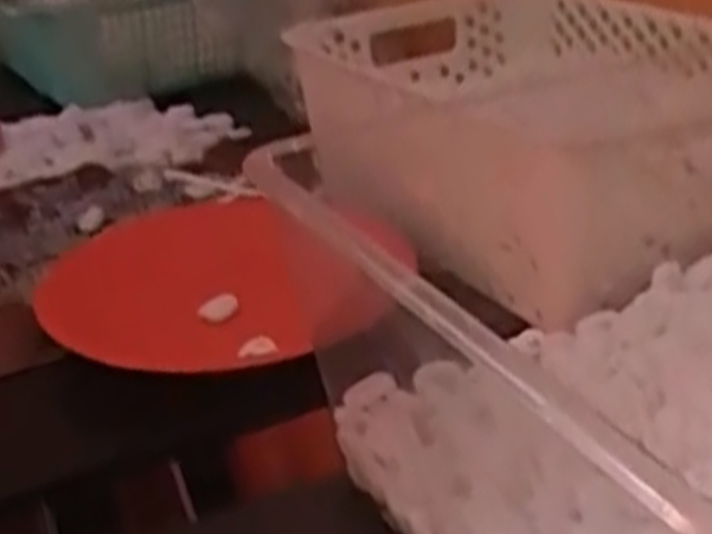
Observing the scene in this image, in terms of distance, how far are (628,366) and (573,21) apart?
1.297 ft

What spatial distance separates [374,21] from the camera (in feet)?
2.744

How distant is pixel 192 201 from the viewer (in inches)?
32.48

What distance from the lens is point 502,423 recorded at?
1.606ft

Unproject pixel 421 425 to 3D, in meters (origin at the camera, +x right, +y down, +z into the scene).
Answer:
(0.027, 0.065, 0.501)

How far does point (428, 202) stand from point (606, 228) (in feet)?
0.326

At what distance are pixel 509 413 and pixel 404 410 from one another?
1.70 inches

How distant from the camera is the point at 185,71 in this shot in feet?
3.743

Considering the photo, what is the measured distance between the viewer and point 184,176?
0.844 m

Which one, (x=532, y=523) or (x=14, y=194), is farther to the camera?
(x=14, y=194)

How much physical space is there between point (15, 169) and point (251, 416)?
1.338 feet

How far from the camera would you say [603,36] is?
852 mm

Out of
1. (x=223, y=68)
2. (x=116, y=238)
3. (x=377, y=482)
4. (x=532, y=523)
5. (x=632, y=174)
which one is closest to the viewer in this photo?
(x=532, y=523)

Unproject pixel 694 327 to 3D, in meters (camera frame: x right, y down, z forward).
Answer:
(0.145, 0.026, 0.528)

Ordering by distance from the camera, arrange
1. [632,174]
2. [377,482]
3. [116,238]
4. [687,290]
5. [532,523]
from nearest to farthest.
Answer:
[532,523] < [377,482] < [687,290] < [632,174] < [116,238]

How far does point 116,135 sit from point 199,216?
251 millimetres

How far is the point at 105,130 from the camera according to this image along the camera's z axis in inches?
40.67

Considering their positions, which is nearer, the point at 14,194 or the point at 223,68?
the point at 14,194

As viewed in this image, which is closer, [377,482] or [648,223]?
[377,482]

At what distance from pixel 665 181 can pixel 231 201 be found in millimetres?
313

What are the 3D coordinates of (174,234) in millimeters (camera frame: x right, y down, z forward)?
(-122, -21, 826)

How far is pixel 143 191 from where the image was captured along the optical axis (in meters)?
0.858

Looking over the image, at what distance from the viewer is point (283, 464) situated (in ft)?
2.041
